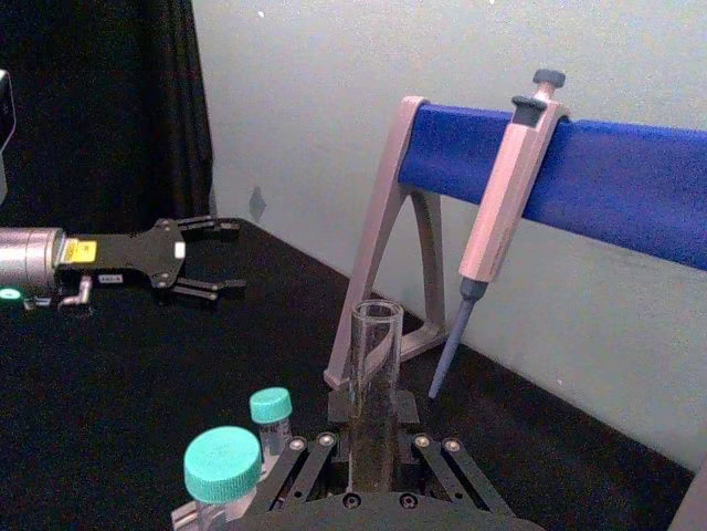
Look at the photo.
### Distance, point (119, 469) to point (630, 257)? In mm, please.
approx. 450 millimeters

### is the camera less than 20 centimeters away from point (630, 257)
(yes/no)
no

